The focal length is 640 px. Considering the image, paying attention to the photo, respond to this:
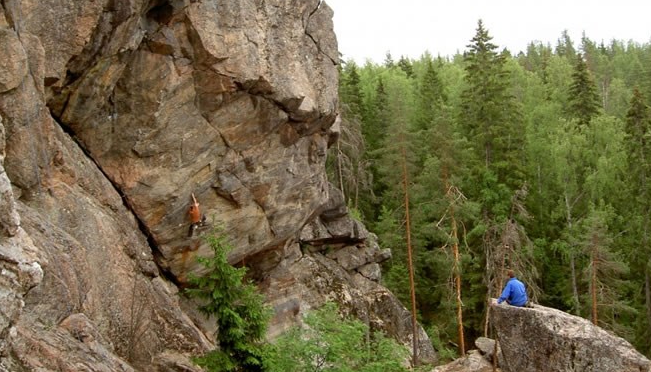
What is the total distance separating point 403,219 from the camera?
30.7 meters

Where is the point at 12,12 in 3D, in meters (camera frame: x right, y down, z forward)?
(-5.32, -2.95, 10.83)

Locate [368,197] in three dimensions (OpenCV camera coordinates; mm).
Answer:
(2594, 694, 38378)

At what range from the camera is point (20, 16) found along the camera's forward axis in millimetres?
11827

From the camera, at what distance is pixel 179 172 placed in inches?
662

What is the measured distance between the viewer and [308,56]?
19290 millimetres

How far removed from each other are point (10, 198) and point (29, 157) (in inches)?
192

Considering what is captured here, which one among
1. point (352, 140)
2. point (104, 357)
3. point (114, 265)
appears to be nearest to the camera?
point (104, 357)

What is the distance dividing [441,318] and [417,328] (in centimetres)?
408

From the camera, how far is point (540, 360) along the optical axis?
13917mm

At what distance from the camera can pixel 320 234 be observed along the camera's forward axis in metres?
27.6

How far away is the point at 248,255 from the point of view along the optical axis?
20.3 metres

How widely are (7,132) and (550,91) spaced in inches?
1765

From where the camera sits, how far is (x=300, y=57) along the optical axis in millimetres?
18835

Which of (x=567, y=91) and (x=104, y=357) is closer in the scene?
(x=104, y=357)

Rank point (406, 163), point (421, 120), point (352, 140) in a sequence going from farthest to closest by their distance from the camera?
1. point (421, 120)
2. point (352, 140)
3. point (406, 163)

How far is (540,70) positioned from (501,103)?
36.6 meters

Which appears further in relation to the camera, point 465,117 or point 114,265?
point 465,117

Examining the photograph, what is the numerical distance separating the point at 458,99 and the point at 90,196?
36.5 metres

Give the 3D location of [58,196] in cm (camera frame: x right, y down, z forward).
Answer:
(-521, 21, 1241)

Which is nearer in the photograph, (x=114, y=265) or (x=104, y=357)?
(x=104, y=357)

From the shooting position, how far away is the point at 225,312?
1129cm

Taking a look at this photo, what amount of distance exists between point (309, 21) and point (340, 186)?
16.4m
